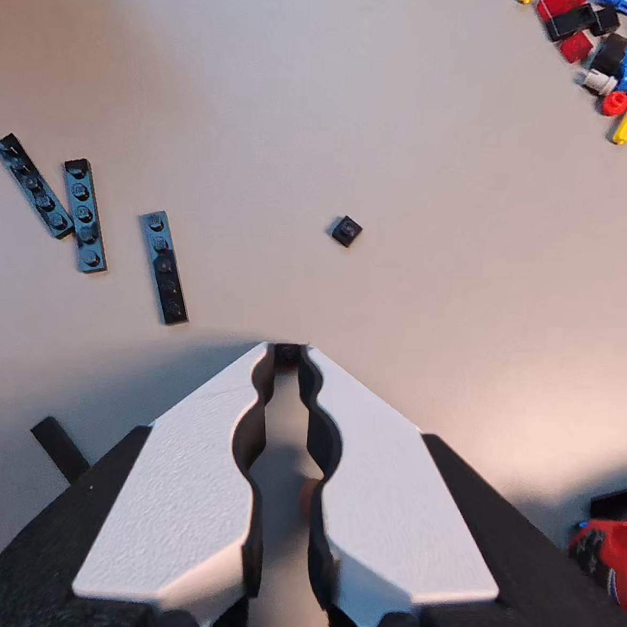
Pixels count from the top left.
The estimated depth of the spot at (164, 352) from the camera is 15 centimetres.
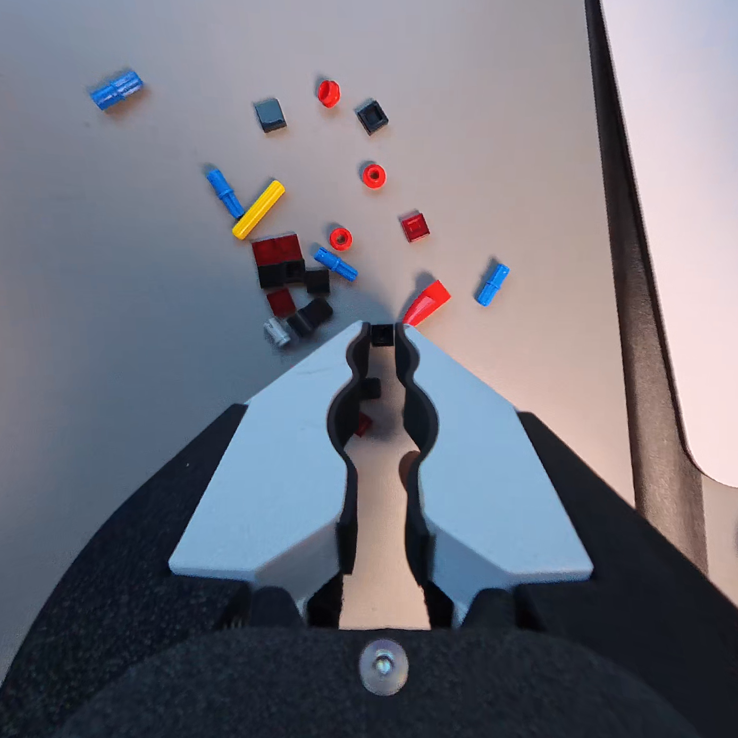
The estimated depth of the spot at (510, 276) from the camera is 16 centimetres.
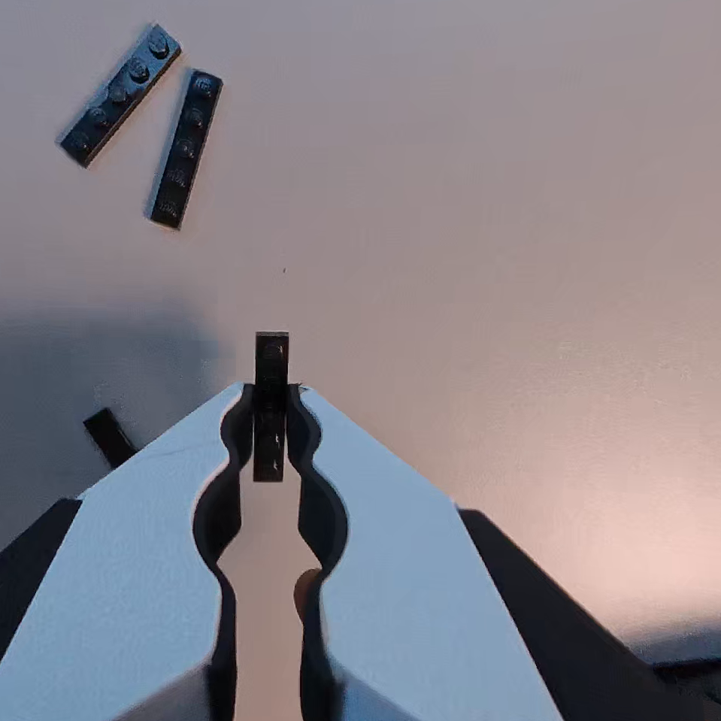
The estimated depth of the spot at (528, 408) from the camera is 18 centimetres.
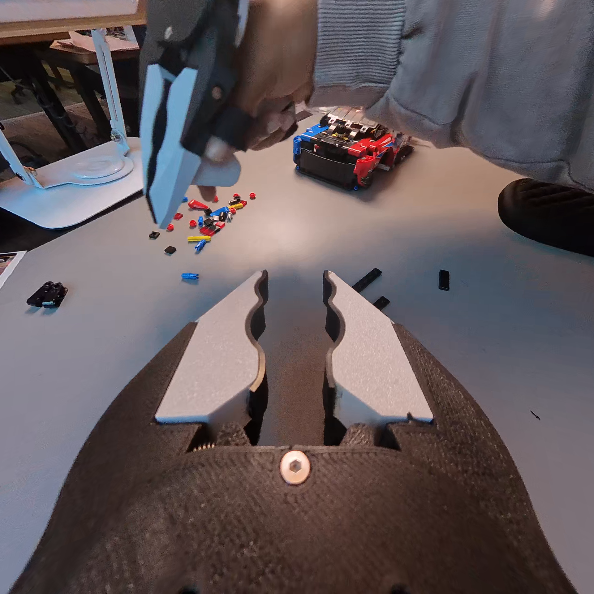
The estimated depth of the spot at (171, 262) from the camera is 24 centimetres.
